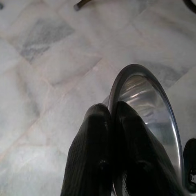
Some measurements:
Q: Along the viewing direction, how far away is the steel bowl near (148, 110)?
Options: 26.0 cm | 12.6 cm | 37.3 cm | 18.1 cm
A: 18.1 cm
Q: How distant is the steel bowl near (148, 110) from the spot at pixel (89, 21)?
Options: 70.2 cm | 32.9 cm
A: 70.2 cm
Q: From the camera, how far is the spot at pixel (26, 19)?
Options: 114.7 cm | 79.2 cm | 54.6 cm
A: 79.2 cm
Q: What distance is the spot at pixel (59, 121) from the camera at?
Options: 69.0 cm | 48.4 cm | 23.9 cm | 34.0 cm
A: 69.0 cm
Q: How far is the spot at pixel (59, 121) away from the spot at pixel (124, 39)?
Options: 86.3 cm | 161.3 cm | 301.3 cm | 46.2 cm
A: 46.2 cm
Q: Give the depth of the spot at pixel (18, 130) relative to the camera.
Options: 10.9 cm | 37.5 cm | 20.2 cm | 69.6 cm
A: 69.6 cm
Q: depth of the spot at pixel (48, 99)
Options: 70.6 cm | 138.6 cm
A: 70.6 cm
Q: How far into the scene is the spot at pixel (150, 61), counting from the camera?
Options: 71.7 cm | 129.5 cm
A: 71.7 cm
